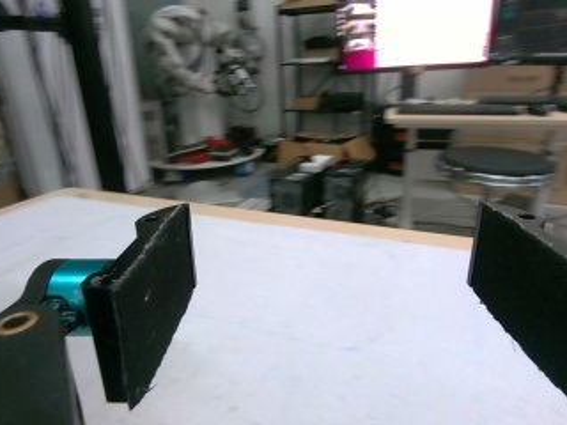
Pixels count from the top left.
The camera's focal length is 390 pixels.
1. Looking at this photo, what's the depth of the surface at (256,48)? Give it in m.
Around 3.49 m.
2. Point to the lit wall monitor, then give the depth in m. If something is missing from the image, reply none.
(417,30), 1.60 m
